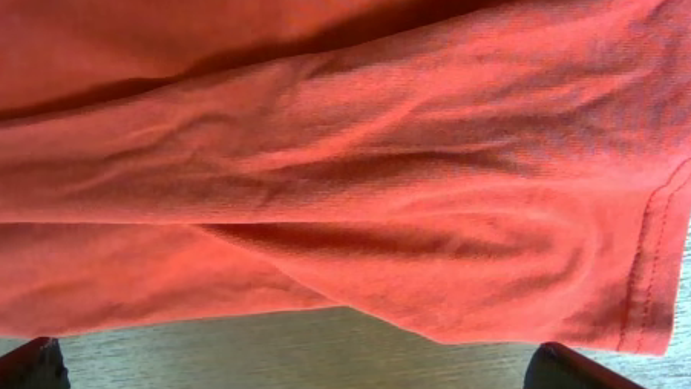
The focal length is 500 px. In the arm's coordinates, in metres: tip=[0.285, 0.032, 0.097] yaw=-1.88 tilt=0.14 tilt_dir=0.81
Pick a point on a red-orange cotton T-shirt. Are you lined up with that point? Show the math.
Red-orange cotton T-shirt: pixel (175, 115)
Going straight down, the gripper lands at: (331, 176)
Offset right in the picture: about -0.062 m
Offset up in the picture: about 0.021 m
Picture right, in the arm's axes = (cos(yaw), sin(yaw)) = (cos(-1.88), sin(-1.88)) = (-0.304, -0.953)
Picture up, in the arm's axes = (-sin(yaw), cos(yaw)) = (0.953, -0.304)
Move = offset right * picture right + offset up * picture up = -0.062 * (-0.304, -0.953) + 0.021 * (0.953, -0.304) = (0.039, 0.053) m
New position = tip + move = (0.285, 0.032) + (0.039, 0.053) = (0.324, 0.085) m
Distance to move = sqrt(0.039^2 + 0.053^2) = 0.066 m
Lined up (within 0.02 m)? 0.066 >= 0.02, so no
